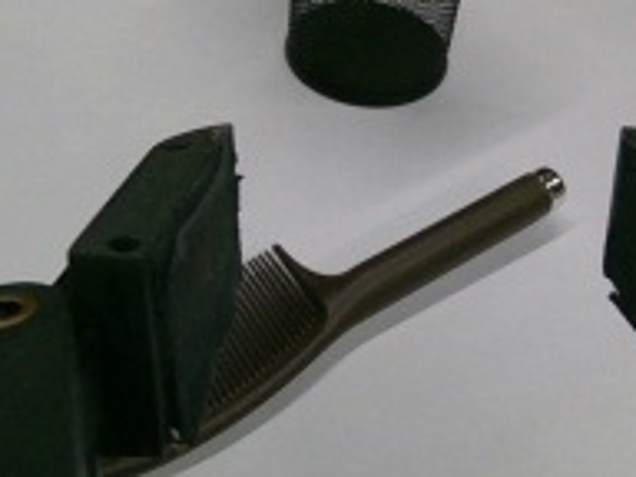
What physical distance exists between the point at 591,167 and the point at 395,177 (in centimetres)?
9.3

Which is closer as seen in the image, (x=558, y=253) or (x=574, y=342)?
(x=574, y=342)

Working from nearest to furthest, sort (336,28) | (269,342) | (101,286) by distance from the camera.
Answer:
(101,286) → (269,342) → (336,28)

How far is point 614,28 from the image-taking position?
396mm

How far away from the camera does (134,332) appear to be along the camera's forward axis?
7.6 centimetres

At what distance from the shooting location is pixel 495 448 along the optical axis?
9.22 inches

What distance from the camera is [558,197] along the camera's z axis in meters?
0.29

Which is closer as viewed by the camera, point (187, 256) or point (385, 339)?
point (187, 256)

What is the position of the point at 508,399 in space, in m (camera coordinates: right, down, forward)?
(0.066, 0.055, 0.246)

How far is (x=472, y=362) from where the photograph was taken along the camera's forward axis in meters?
0.25

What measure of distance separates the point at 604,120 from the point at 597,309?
0.12 metres

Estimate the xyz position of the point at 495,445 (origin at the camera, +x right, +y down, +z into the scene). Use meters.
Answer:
(0.058, 0.067, 0.235)

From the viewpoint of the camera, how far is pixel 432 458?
0.758 feet

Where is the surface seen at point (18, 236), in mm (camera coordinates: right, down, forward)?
(-110, -1, 276)

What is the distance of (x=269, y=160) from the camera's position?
12.21 inches

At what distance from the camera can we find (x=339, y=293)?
0.838ft

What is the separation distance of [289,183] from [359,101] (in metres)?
0.06

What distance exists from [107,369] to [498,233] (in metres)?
0.22

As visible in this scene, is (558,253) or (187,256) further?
(558,253)

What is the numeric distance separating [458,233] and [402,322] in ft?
0.13

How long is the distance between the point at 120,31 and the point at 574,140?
23.1cm

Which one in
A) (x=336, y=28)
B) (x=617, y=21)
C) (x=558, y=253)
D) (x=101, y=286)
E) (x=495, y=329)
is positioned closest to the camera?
(x=101, y=286)

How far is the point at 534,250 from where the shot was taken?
0.945 feet
